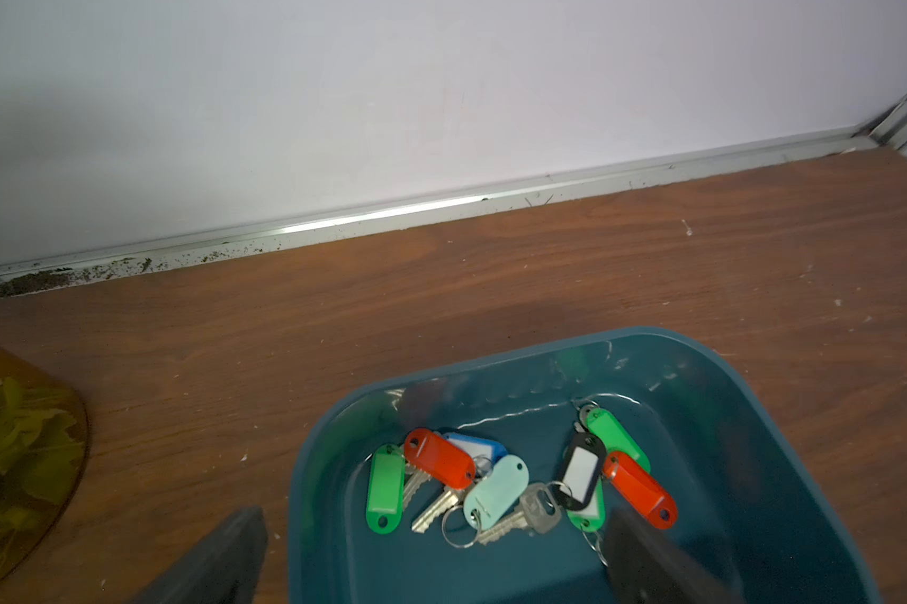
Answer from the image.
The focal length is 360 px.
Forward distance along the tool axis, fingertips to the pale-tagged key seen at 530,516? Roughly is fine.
3 inches.

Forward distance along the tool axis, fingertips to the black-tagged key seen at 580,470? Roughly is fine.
4 inches.

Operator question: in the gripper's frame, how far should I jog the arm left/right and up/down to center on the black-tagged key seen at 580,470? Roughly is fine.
Right by 4 inches and down by 4 inches.

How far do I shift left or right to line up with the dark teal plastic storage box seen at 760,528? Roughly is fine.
Right by 7 inches.

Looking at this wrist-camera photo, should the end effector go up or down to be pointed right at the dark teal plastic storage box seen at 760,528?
Down.

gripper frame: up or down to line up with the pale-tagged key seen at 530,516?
Down.

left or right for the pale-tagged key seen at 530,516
Right.

